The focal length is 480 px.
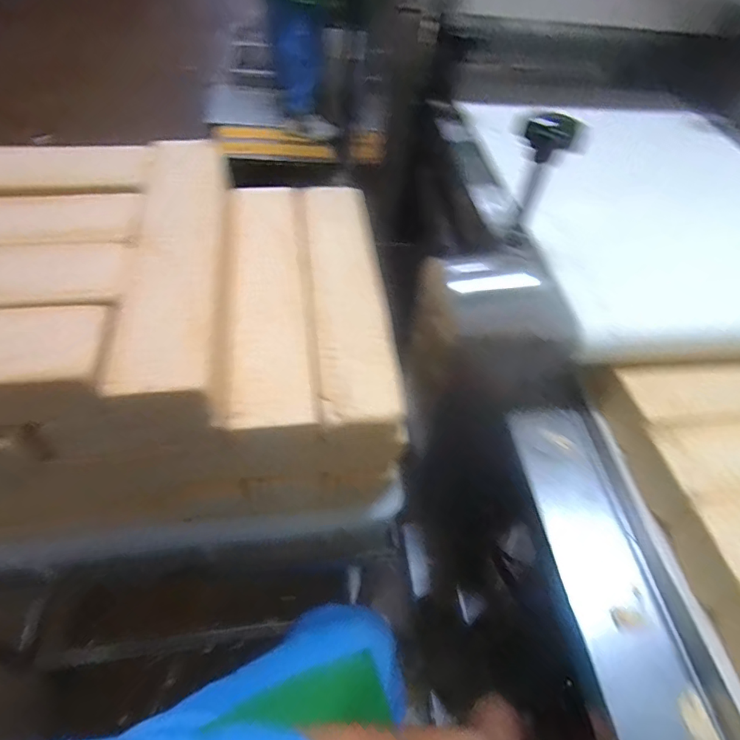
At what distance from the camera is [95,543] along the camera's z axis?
53.3 centimetres

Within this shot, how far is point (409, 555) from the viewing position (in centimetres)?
109.7

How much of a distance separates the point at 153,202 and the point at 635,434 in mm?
535

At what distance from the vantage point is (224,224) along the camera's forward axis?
474 mm

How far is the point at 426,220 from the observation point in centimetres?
84.9

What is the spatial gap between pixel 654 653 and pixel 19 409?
0.534m

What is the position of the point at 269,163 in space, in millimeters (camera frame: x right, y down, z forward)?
(-433, -894, 2062)

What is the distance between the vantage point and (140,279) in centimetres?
41.6

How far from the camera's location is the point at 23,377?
0.332 m

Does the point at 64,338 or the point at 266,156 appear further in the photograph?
the point at 266,156

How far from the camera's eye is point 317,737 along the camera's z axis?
35.9cm

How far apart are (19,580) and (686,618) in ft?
2.411

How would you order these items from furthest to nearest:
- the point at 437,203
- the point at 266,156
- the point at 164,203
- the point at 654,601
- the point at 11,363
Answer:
the point at 266,156 > the point at 437,203 > the point at 164,203 > the point at 654,601 > the point at 11,363

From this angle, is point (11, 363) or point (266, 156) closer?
point (11, 363)

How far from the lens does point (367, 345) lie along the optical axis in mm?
460

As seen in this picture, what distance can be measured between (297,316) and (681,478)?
385 mm

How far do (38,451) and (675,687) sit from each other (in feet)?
1.802

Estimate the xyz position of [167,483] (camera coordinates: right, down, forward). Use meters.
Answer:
(-0.200, 0.112, 0.469)

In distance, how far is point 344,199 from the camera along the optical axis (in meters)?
0.605

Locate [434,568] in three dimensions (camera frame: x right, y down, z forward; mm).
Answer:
(143, 441, 1057)

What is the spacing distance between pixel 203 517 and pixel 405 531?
0.662 metres

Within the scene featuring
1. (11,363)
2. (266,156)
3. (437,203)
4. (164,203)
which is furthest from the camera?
(266,156)
